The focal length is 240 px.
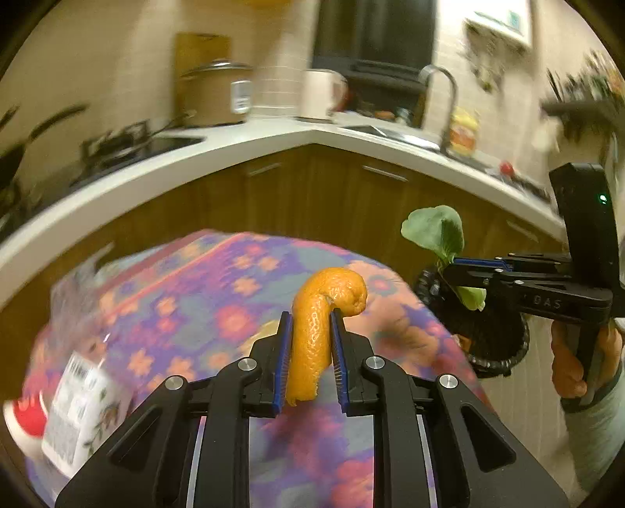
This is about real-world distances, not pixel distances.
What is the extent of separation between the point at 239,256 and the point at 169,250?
0.387 ft

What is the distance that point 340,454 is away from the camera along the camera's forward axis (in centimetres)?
15.1

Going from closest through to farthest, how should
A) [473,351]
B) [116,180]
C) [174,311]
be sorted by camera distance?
[174,311]
[116,180]
[473,351]

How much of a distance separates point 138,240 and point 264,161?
0.384m

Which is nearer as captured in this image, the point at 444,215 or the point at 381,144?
the point at 444,215

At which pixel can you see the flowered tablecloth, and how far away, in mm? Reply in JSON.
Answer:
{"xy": [234, 305], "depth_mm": 266}

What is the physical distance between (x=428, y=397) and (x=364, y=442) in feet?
0.495

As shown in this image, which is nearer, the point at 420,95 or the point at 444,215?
the point at 444,215

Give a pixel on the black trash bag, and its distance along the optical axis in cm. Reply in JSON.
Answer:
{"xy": [488, 332], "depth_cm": 43.8}

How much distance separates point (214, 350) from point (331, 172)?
0.713m

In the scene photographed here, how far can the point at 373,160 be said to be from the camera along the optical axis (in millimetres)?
696

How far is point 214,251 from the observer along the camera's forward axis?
1.095 ft

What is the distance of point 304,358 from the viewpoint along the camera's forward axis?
10.0cm

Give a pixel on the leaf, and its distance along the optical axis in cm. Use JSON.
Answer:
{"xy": [438, 231], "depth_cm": 16.4}

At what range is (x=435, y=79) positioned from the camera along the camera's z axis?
32.58 inches

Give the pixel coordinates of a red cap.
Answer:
(27,418)

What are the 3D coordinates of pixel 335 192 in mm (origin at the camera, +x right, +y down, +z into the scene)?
(81, -230, 827)

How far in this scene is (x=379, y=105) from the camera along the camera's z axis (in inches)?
43.09

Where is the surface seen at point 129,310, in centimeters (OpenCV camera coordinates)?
(-22.9, 6.6, 23.3)

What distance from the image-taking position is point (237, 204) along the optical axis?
0.581 meters

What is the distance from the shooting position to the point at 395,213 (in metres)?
0.758
